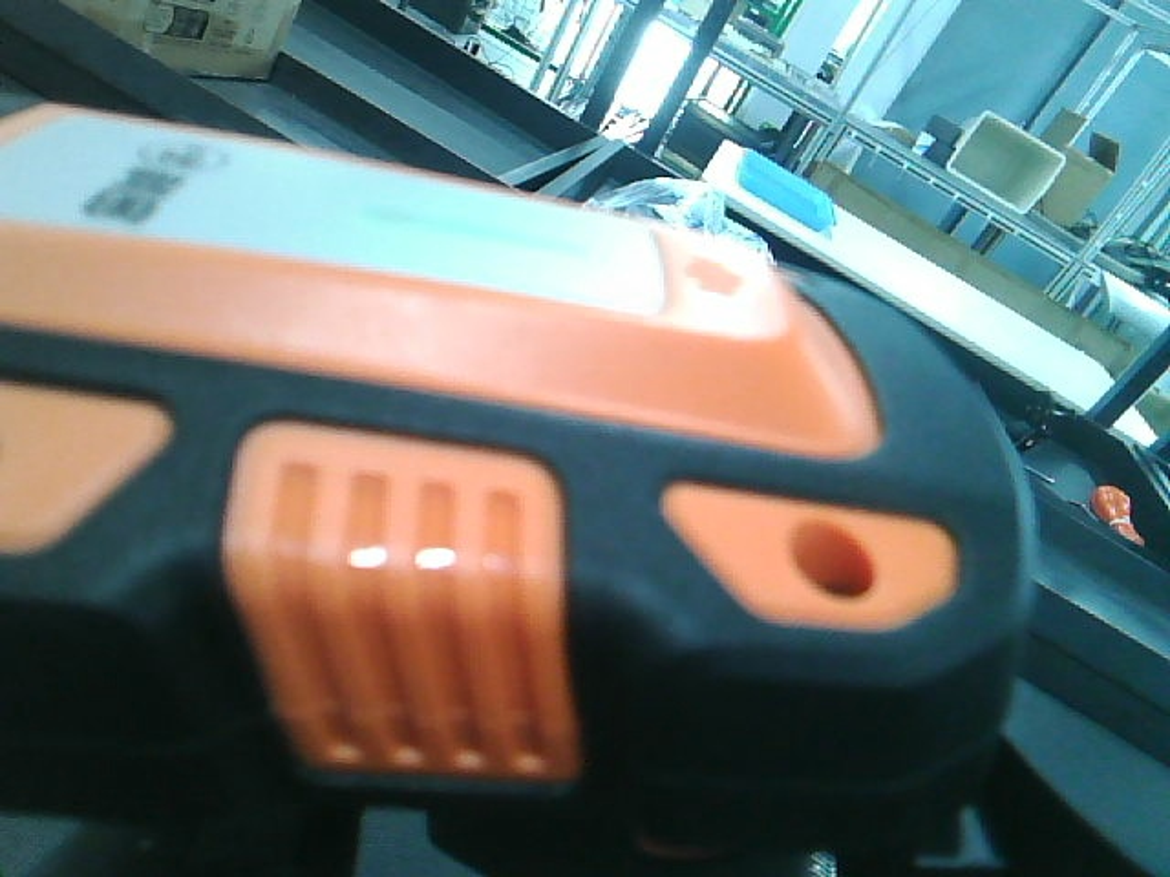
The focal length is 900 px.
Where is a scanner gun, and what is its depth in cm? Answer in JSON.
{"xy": [514, 494], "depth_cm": 5.7}
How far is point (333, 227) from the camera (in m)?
0.074
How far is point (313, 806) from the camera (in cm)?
6.8
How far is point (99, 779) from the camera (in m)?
0.061
